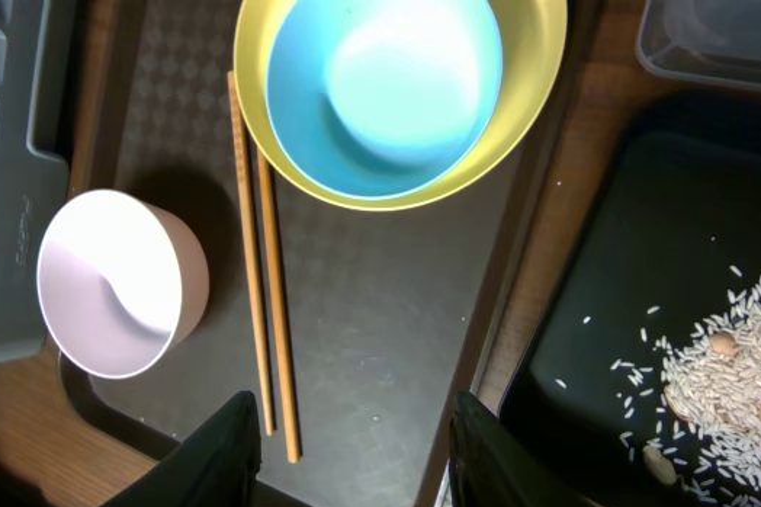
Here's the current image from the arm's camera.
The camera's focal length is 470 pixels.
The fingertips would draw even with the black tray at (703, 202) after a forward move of 15 cm.
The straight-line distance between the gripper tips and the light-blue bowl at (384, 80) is 23 cm.
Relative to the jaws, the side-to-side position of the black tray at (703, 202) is 17 cm right.
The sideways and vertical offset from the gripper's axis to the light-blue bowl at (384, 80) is 2 cm right and 5 cm up.
